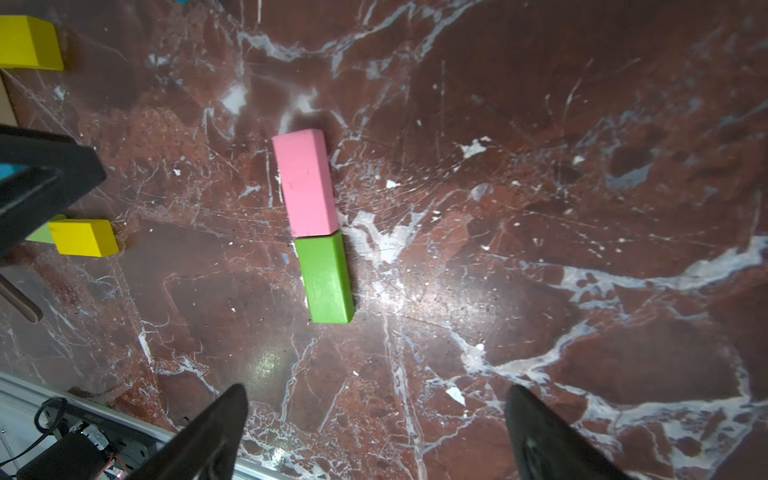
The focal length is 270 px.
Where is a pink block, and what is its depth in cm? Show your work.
Pixel: (300, 147)
Edges: (282, 189), (330, 179)
Span in the image = √((330 - 282)² + (189 - 179)²) = 49 px
Real span ≈ 3.1 cm
Depth = focal length · real span / span in the image = 270 · 3.1 / 49 = 17.1 cm
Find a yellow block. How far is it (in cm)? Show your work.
Pixel: (81, 237)
Edges: (82, 255), (83, 219)
Span in the image = √((83 - 82)² + (255 - 219)²) = 36 px
Real span ≈ 3.4 cm
Depth = focal length · real span / span in the image = 270 · 3.4 / 36 = 25.5 cm
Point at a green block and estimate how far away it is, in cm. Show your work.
Pixel: (321, 251)
Edges: (318, 236), (334, 323)
Span in the image = √((334 - 318)² + (323 - 236)²) = 88 px
Real span ≈ 6.0 cm
Depth = focal length · real span / span in the image = 270 · 6.0 / 88 = 18.4 cm
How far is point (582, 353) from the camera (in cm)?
16.6
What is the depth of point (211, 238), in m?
0.222
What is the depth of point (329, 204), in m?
0.173
